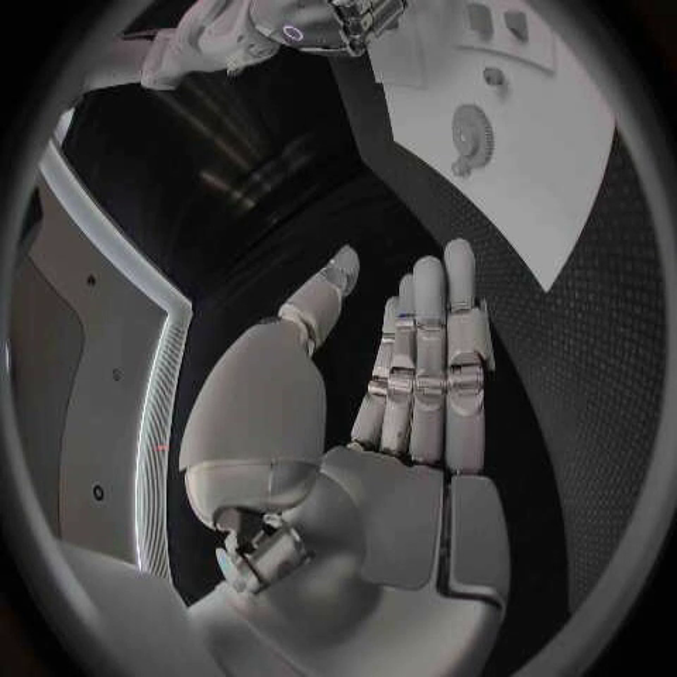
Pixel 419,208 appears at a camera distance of 15.1 inches.
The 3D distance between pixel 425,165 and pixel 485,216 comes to 6.0 inches.
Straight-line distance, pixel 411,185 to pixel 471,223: 8.2 inches.
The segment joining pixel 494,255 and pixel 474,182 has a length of 3.2 inches.
